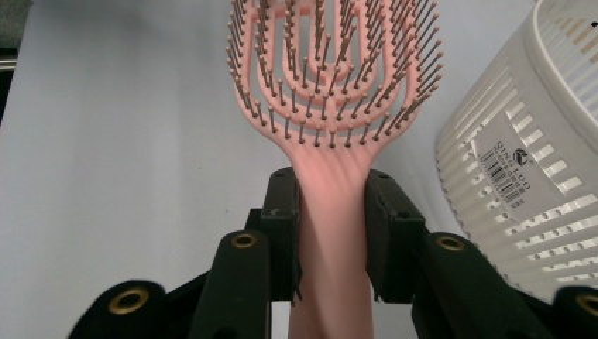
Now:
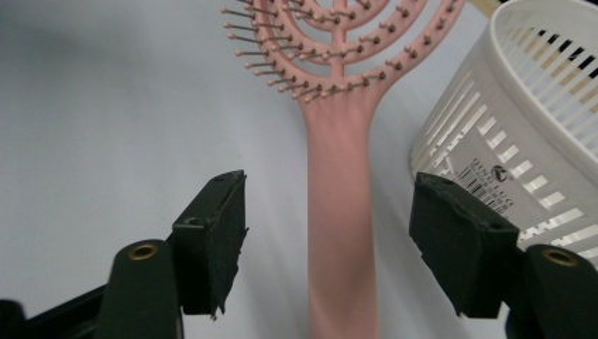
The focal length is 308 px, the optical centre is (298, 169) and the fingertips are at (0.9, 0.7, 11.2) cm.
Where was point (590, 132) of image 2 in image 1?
out of view
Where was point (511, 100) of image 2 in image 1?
[542, 84]
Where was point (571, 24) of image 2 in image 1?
out of view
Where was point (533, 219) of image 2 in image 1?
[548, 204]
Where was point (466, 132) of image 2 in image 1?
[493, 115]
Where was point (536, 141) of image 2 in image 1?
[560, 126]
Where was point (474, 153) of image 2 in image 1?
[499, 136]
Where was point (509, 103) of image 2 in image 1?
[540, 87]
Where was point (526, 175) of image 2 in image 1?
[547, 160]
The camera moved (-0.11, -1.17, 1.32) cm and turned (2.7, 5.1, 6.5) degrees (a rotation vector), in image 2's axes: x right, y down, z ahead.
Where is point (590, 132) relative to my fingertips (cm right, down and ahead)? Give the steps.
In image 1: out of view, so can't triangulate
Depth ≈ 19.1 cm
Right of the camera ≈ 18.3 cm
Down from the camera ≈ -2.3 cm
Offset = (right, down, depth) − fingertips = (18.3, -2.3, 19.1) − (0.9, 0.7, 11.2) = (17.4, -3.0, 7.9) cm
If I closed now, would that point be between the fingertips? no
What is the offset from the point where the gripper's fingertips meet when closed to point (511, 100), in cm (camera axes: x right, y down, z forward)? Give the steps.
In image 1: (542, 84)
Lens distortion: small
With the camera's turn undone = (542, 84) rotated by (-2.7, -5.1, -6.5) degrees = (488, 81)
Disparity in x = 488 − 511 = -23 px
Pixels from centre = 488 − 298 = 190 px
Depth = (focal length × move right − pixels from centre × move ahead) ÷ disparity = (308 × (-0.11) − 190 × 1.32) ÷ (-23) = (-33.88 − 250.8) ÷ (-23) = -284.68 ÷ (-23) = 12.4 cm
Right of the camera = (x − centre x) × depth ÷ focal length = (511 − 298) × 12.4 ÷ 308 = 8.6 cm
Down from the camera = (y − centre y) × depth ÷ focal length = (100 − 169) × 12.4 ÷ 308 = -2.8 cm
Offset = (right, down, depth) − fingertips = (8.6, -2.8, 12.4) − (0.9, 0.7, 11.2) = (7.7, -3.5, 1.2) cm
If I closed now, would that point be between the fingertips? no
